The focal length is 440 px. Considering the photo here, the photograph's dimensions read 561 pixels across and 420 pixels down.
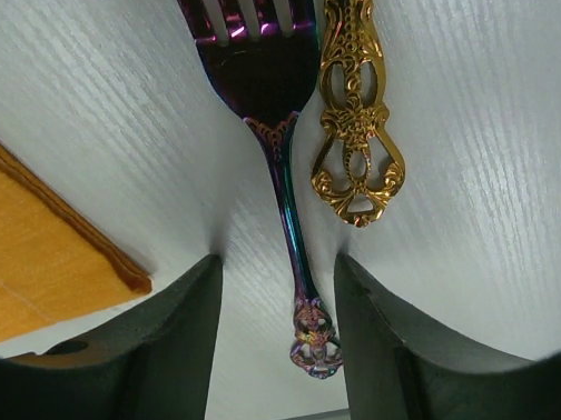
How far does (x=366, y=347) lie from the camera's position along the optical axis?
3.64 inches

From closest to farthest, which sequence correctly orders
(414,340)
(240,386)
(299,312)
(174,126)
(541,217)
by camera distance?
(414,340), (174,126), (541,217), (299,312), (240,386)

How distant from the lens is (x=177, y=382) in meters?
0.09

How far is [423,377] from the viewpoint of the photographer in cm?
5.7

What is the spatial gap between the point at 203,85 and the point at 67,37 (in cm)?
3.1

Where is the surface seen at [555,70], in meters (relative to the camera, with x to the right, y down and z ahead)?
(0.064, -0.032, 0.099)

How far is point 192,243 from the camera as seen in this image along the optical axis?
5.63 inches

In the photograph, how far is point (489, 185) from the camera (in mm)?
123

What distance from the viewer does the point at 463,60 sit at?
0.320 ft

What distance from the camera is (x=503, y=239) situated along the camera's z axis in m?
0.14

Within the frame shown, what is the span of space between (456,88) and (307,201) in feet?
0.17

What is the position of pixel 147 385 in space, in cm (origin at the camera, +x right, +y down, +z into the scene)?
(-2.0, 2.7, 6.7)

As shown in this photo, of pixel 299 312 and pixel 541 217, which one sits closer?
pixel 541 217

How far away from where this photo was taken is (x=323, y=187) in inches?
4.81

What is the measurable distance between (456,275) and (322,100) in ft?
0.28

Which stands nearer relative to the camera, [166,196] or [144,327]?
[144,327]

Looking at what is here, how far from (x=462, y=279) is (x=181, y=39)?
122 millimetres
